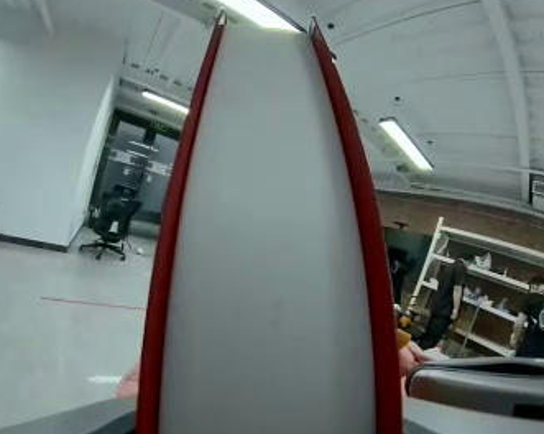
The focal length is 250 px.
**Depth reading at the surface at (x=51, y=235)? Tell me briefly.**
Estimated at 2.46 metres.

**I need to know if the surface at (x=406, y=107) is closer than 4.5 metres to the camera. Write 1 for yes and 0 for no.**
1

**Need depth of the surface at (x=43, y=308) from the camera. Tell me briefly.**
The camera is 1.32 metres from the surface at (x=43, y=308).

**Find the depth of the surface at (x=101, y=222). Tell me briefly.**
Somewhere near 2.75 metres.

**Which of the surface at (x=339, y=60) and the surface at (x=405, y=147) is the camera farther from? Tell me briefly.**
It's the surface at (x=405, y=147).

**Give me the range from the camera to the surface at (x=391, y=84). Tell me briefly.**
The depth is 2.45 metres.

**Between the surface at (x=101, y=222) and the surface at (x=339, y=60), how far is it? Tell me briefly.**
That's roughly 3.29 metres.

